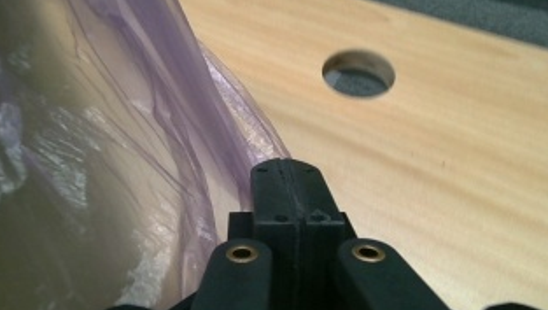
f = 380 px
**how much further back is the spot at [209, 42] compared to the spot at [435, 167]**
Approximately 6.5 centimetres.

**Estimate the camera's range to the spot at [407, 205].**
Close to 21.0 centimetres.

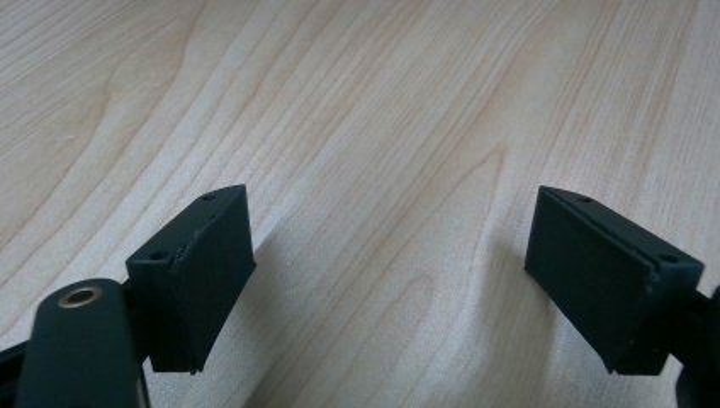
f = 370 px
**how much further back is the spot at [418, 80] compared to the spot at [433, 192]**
Approximately 2.0 centimetres.

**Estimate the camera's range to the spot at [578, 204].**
Close to 7.7 centimetres.

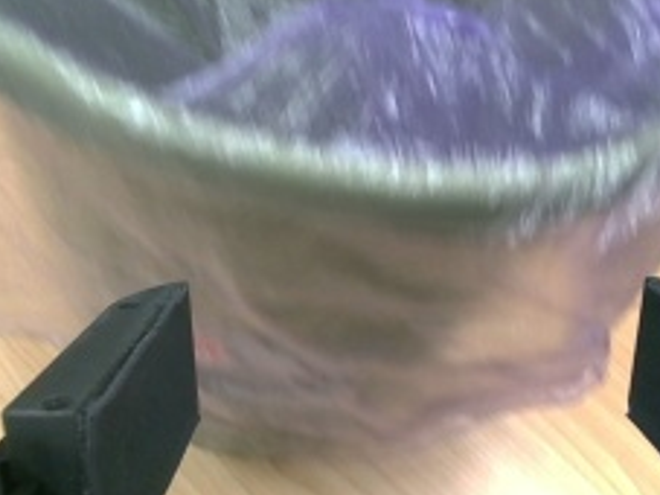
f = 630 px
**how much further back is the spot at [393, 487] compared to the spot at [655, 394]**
Approximately 18.4 centimetres.

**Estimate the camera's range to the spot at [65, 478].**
Close to 6.5 centimetres.

